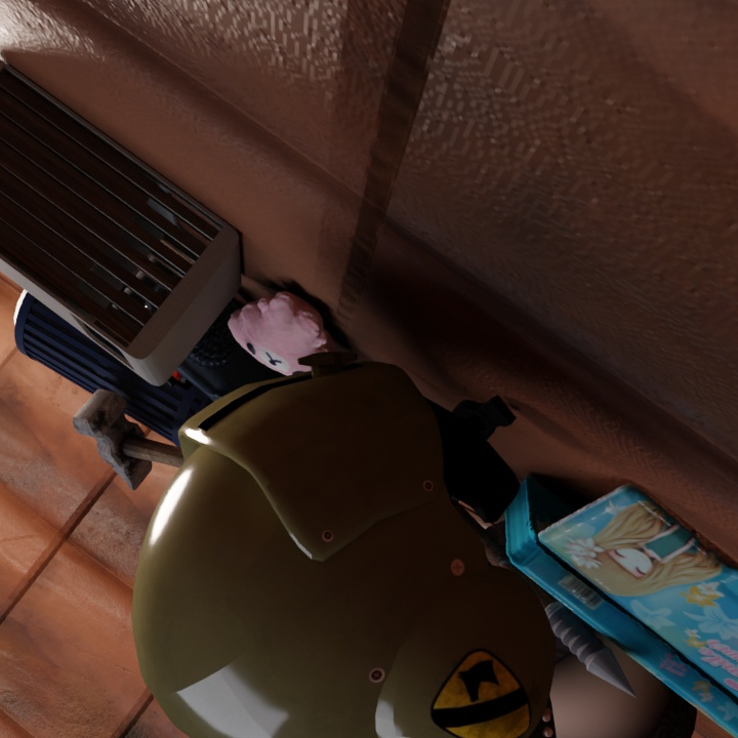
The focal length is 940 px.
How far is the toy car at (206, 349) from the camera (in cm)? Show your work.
Opposite edges: (227, 315), (181, 379)
Actual span ≈ 7.2 cm
Apparent span = √((227 - 181)² + (379 - 315)²) = 79 px
Distance from the camera = focal length · actual span / apparent span = 940 · 7.2 / 79 = 85.7 cm
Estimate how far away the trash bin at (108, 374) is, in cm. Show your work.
Opposite edges: (14, 314), (190, 418)
Actual span ≈ 22.0 cm
Apparent span = √((190 - 14)² + (418 - 314)²) = 204 px
Distance from the camera = focal length · actual span / apparent span = 940 · 22.0 / 204 = 101.4 cm
